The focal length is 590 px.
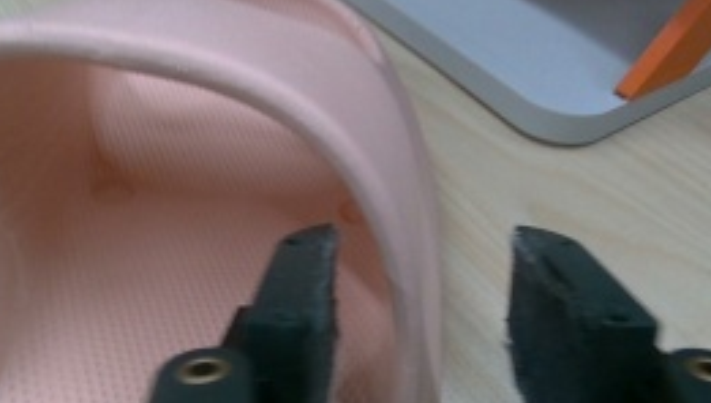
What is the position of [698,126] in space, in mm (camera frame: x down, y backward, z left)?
(-28, -219, -129)

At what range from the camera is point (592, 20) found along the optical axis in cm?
24.7

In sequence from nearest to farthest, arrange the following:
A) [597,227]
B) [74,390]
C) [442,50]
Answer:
[74,390] < [597,227] < [442,50]

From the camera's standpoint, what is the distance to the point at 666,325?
155mm

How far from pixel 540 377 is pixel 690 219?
0.128 meters

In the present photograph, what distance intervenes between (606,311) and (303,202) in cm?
10.8

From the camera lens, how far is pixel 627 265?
0.169 metres

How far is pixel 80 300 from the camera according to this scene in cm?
13.6

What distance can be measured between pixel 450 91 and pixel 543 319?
0.155m

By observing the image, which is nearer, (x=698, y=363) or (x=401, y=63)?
(x=698, y=363)

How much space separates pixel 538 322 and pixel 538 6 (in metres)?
0.203

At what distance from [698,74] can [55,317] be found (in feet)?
0.759

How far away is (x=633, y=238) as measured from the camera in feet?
0.581

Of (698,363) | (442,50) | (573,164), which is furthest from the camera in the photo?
(442,50)

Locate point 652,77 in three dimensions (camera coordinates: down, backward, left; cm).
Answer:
(-4.2, -20.2, -10.2)

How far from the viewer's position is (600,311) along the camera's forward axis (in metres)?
0.072

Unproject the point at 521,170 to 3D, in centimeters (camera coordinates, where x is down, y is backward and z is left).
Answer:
(-1.0, -19.7, -5.6)

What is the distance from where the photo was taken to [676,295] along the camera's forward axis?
162 millimetres

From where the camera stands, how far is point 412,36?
9.56 inches

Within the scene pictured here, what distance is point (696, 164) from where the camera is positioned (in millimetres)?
204

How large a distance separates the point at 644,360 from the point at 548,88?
156 millimetres

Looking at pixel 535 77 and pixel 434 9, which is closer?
pixel 535 77

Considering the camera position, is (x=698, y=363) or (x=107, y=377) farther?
(x=107, y=377)
